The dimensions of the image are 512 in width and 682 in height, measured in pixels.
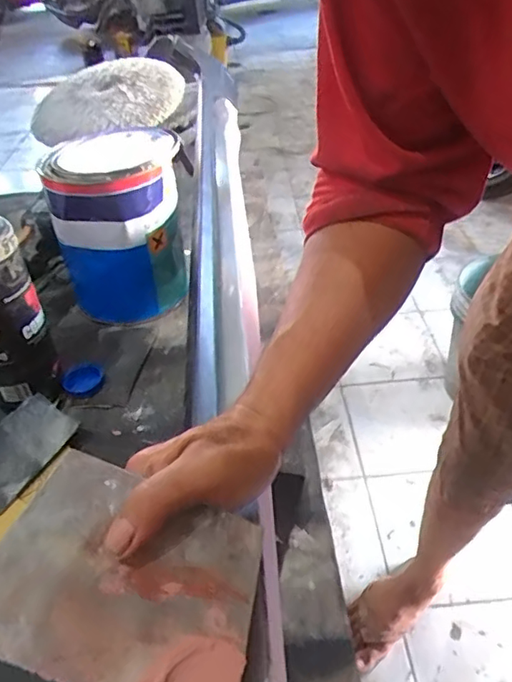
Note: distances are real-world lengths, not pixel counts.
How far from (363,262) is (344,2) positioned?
153 millimetres

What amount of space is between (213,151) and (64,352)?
39.2 centimetres

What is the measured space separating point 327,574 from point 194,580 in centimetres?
21.4

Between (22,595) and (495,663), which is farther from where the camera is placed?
(495,663)

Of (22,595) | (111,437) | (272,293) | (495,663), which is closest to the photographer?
(22,595)

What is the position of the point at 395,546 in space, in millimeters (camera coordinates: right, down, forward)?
(288, 425, 1127)

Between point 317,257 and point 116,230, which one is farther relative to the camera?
point 116,230

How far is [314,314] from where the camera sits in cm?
35.8

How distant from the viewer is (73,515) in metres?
0.278

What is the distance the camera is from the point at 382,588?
102.0 centimetres

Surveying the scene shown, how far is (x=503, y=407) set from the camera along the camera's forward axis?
24.61 inches

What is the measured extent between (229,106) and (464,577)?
1.078 m

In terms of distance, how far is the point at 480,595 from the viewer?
3.386 ft

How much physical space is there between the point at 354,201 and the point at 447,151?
0.068 metres

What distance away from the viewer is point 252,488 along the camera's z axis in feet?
0.972

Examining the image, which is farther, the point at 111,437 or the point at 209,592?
the point at 111,437

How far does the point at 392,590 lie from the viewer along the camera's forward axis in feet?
3.295

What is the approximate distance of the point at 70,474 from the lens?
0.285 metres

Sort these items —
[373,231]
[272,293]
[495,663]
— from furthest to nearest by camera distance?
1. [495,663]
2. [272,293]
3. [373,231]

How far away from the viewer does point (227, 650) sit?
0.874 feet

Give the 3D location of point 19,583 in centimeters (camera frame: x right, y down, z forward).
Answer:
(-11.5, 11.8, 26.4)

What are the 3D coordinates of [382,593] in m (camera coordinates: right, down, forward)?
(0.234, 0.468, 1.008)

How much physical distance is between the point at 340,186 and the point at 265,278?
415mm
